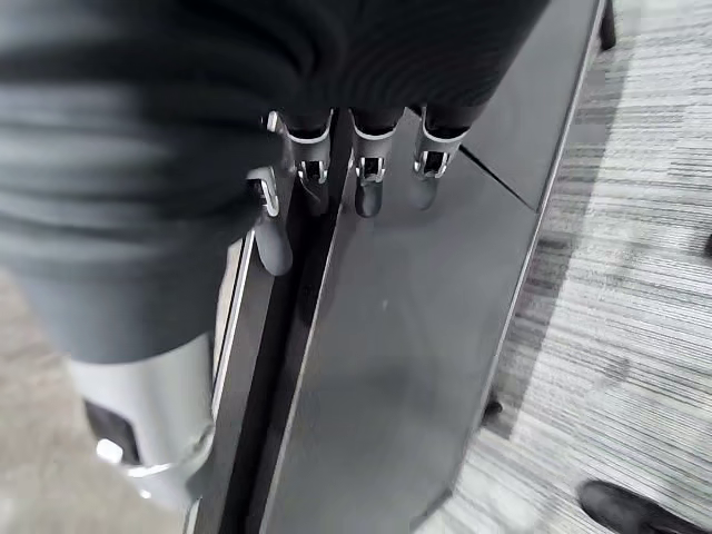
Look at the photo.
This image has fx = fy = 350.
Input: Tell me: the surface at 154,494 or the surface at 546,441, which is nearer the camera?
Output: The surface at 154,494 is nearer the lens.
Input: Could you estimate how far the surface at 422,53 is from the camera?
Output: I'd estimate 0.072 metres.
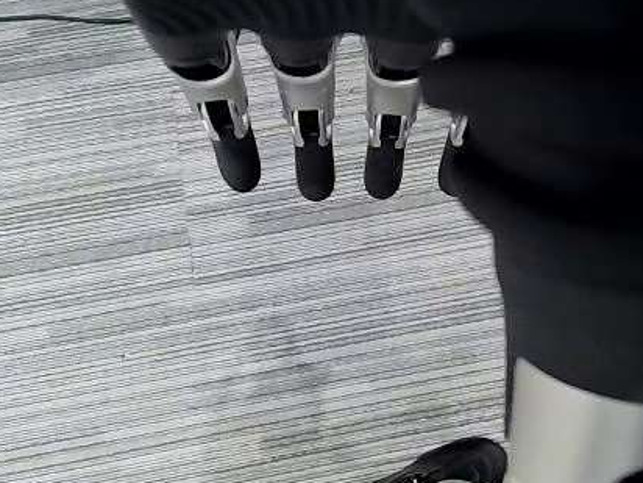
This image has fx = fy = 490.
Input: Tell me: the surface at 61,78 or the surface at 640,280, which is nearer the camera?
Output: The surface at 640,280 is nearer the lens.
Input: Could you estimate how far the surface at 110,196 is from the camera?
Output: I'd estimate 0.691 metres.
